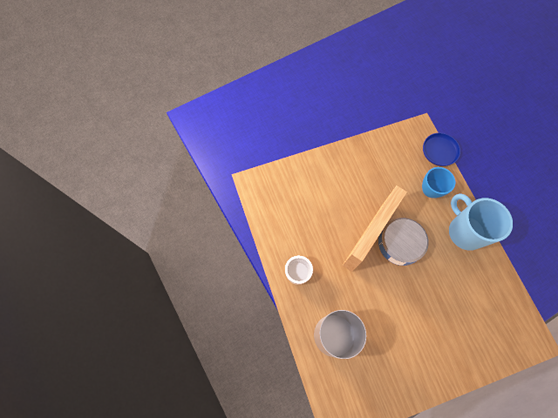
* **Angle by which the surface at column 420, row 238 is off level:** 0°
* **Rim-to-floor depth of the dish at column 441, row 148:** 10 millimeters
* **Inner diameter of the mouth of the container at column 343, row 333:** 68 millimeters
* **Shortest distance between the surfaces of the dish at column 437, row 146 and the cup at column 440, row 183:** 28 millimeters
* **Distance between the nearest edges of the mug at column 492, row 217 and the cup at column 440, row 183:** 10 millimeters
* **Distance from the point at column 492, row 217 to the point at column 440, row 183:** 113 millimeters
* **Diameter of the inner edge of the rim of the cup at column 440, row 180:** 50 millimeters
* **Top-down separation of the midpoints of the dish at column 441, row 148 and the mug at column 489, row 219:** 177 millimeters
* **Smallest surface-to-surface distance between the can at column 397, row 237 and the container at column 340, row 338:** 136 millimeters
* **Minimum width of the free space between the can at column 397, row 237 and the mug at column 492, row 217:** 54 millimeters
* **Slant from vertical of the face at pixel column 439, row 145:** 90°
